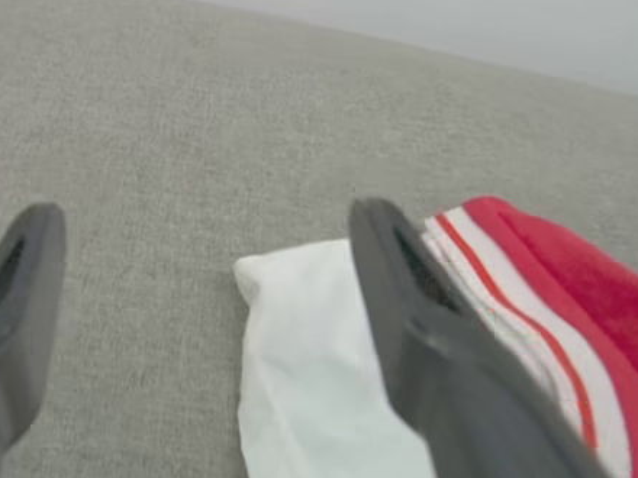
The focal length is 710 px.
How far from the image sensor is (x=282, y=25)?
0.40 m

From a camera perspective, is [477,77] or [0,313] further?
[477,77]

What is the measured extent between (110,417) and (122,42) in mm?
207

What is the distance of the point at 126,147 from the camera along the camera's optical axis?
0.29 m

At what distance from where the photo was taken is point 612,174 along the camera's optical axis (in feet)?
1.18

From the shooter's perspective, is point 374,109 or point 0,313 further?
point 374,109

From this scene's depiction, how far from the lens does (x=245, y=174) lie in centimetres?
29.7

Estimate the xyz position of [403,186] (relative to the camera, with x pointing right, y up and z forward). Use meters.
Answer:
(0.036, 0.023, 0.315)

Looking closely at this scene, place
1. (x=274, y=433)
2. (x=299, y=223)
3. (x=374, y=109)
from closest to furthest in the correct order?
(x=274, y=433)
(x=299, y=223)
(x=374, y=109)

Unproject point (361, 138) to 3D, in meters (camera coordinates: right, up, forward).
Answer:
(0.020, 0.047, 0.334)

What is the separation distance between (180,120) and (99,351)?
0.405ft

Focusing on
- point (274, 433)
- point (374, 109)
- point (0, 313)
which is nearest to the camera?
point (0, 313)

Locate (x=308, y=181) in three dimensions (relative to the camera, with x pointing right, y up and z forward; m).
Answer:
(-0.005, 0.024, 0.304)

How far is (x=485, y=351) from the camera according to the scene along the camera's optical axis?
0.08 meters

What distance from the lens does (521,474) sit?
2.83 inches

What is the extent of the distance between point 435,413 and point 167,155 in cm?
23.1

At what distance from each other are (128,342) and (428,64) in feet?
0.81

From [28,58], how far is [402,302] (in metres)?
0.29

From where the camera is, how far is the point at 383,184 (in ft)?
1.03

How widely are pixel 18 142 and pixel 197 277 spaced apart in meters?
0.10

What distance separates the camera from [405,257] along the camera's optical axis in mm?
94

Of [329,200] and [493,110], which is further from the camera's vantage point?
[493,110]

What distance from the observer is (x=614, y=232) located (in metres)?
0.33
